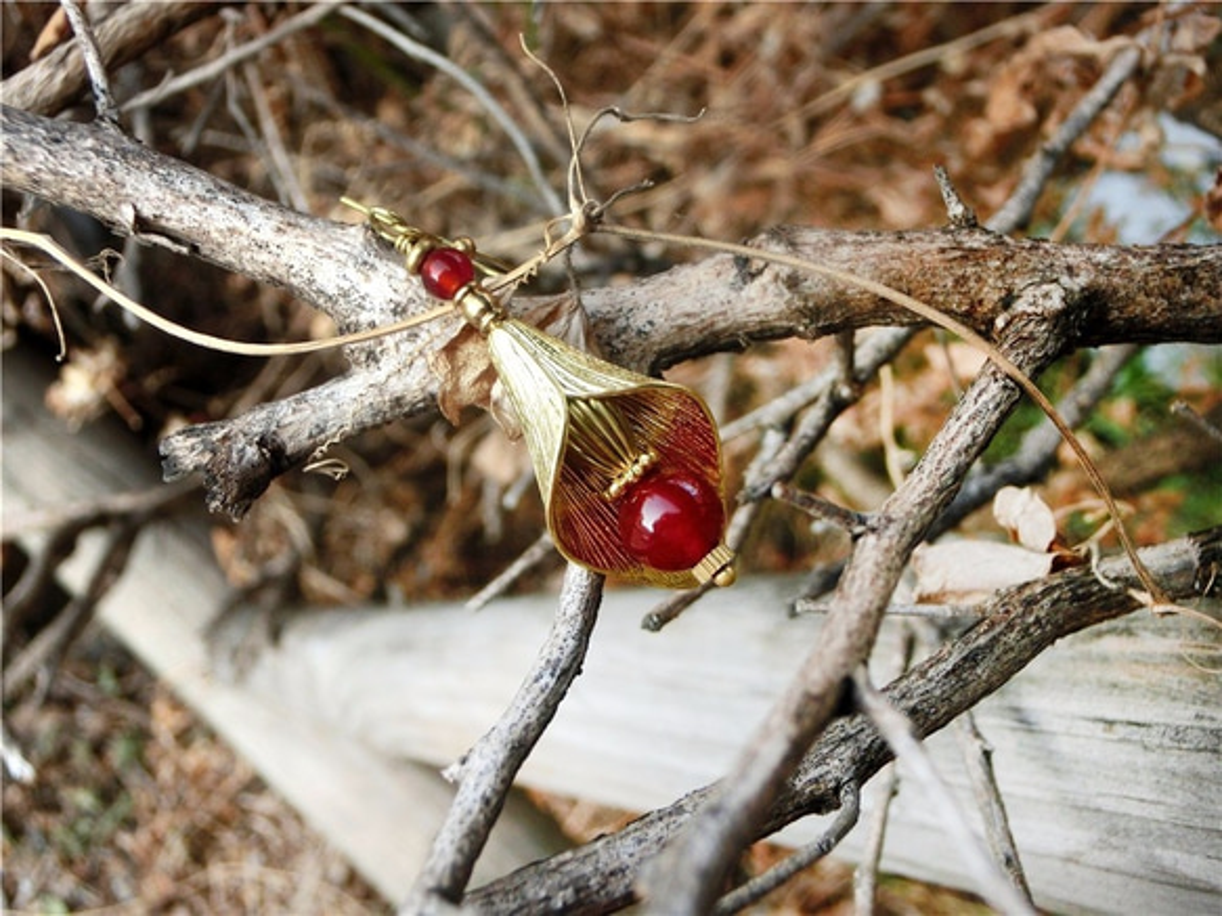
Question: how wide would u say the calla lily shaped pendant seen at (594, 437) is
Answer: 1.9cm

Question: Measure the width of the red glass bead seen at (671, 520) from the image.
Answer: 1.2cm

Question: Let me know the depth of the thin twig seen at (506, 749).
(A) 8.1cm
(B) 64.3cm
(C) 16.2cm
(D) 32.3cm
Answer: C

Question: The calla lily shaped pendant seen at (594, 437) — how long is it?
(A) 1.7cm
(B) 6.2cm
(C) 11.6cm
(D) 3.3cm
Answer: B

